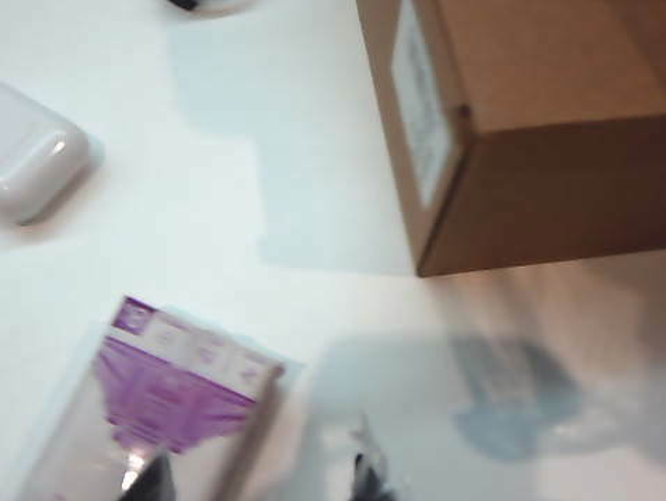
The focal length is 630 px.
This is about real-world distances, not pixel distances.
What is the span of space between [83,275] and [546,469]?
0.555 ft

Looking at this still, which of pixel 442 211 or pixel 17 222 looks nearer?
pixel 442 211

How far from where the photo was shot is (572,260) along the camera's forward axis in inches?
9.32

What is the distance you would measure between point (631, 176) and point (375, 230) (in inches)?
3.56

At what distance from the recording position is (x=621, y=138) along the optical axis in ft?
0.536

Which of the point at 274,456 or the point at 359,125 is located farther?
the point at 359,125

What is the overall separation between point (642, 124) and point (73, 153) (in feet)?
0.616

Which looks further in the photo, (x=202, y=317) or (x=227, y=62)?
(x=227, y=62)

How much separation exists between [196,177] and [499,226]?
0.117 meters

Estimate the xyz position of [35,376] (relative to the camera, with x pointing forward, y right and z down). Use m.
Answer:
(0.212, -0.098, 0.042)

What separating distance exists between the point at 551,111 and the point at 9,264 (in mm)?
189

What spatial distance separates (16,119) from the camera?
23.1 cm

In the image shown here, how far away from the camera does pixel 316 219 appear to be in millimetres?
240

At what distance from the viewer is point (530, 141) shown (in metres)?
0.158

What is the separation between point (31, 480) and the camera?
169 millimetres

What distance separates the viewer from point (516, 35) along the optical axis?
6.45 inches

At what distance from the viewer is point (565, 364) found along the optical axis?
22.0cm

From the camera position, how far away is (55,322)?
220 mm

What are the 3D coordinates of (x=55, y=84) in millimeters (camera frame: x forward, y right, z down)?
(264, -116, -69)

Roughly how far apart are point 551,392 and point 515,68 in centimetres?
11.2

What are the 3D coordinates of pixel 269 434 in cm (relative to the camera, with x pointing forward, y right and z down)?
(20.7, -2.0, 5.9)
